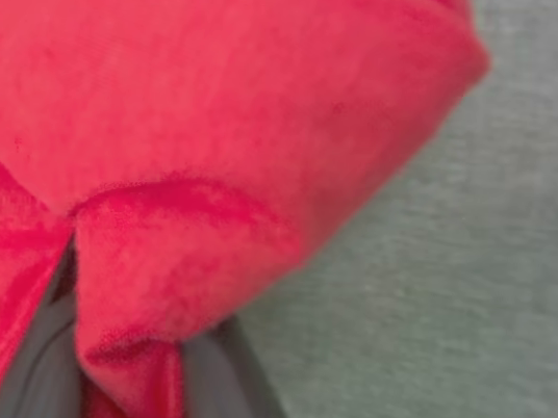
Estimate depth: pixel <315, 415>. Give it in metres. In camera coordinates, pixel <315, 415> has a depth of 0.133 m.
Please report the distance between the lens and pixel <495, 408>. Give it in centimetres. The z-distance from the camera to pixel <495, 408> is 13.0 cm.
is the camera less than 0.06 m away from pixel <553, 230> no
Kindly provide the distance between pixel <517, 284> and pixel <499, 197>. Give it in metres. The segment joining pixel <517, 284> and pixel <499, 197> has a length of 0.020 m.
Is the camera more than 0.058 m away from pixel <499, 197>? yes
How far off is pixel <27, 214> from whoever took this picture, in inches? The range from the camera to pixel <27, 214> is 5.0 in.
